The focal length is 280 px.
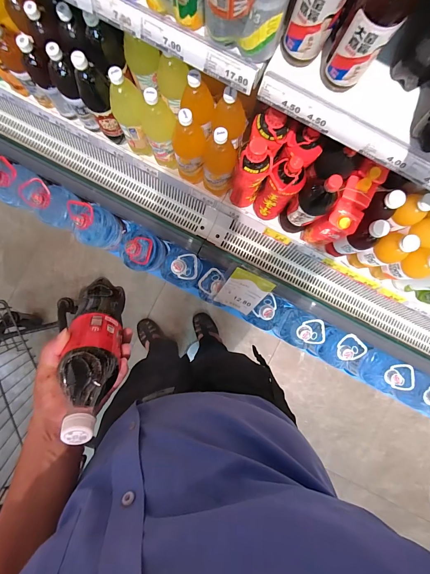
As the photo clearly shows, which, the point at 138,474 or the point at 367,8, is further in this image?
the point at 367,8

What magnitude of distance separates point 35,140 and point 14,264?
1.761 feet

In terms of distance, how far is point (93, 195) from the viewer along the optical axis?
1.079 meters

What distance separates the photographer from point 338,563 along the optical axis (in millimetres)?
186

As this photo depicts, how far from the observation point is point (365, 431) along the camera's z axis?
4.233ft

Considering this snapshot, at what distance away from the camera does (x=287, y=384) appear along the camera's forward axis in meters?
1.266

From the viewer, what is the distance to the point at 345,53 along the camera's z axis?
41.7 cm

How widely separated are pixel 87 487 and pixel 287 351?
110.1cm

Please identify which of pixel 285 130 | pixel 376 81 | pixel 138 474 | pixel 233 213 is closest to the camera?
pixel 138 474

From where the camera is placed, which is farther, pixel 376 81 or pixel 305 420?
pixel 305 420

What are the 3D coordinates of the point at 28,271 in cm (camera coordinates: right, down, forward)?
(-81.8, -6.8, 123.4)

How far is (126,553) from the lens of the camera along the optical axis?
0.208 metres

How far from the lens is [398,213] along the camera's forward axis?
73.0cm

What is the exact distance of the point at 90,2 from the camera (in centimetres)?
50.8

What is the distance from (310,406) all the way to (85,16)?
1488mm

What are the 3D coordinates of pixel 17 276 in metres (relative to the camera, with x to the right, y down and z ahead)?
(-0.869, -0.048, 1.241)

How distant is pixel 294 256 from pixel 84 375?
841 mm

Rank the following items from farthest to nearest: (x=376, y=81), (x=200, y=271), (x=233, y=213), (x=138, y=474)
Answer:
(x=200, y=271), (x=233, y=213), (x=376, y=81), (x=138, y=474)

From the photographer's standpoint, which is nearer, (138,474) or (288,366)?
(138,474)

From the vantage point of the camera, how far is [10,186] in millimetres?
960

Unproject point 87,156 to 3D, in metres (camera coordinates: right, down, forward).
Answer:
(-0.438, -0.448, 0.970)

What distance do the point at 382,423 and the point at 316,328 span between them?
658mm

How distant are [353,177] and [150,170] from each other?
589 mm
